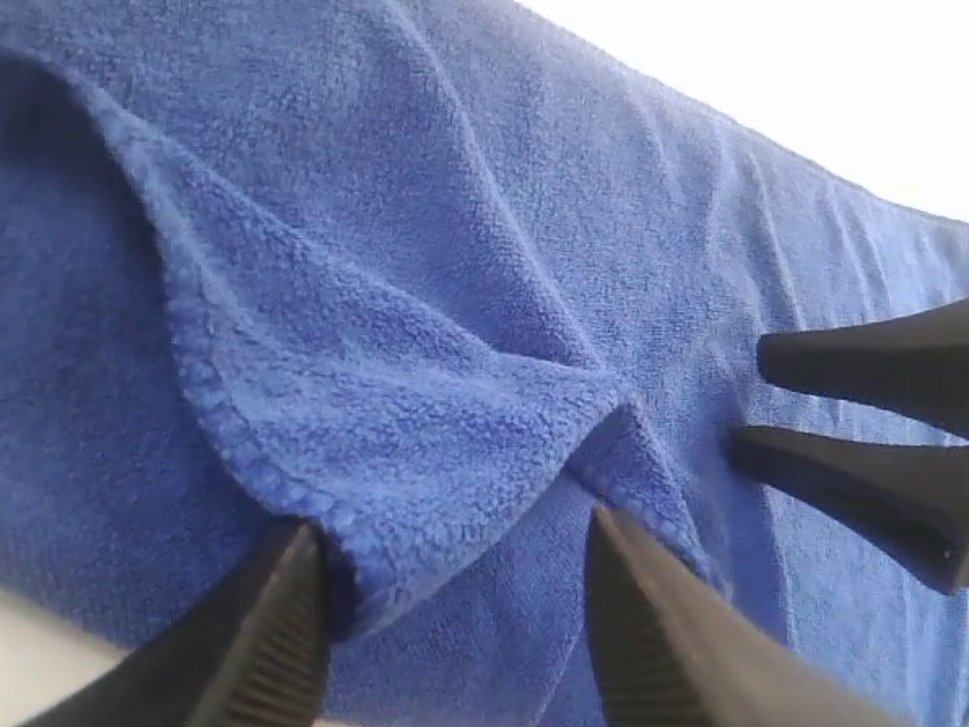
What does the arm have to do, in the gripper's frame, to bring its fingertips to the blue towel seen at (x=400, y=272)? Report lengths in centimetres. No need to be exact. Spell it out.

left by one centimetre / up by three centimetres / forward by seven centimetres

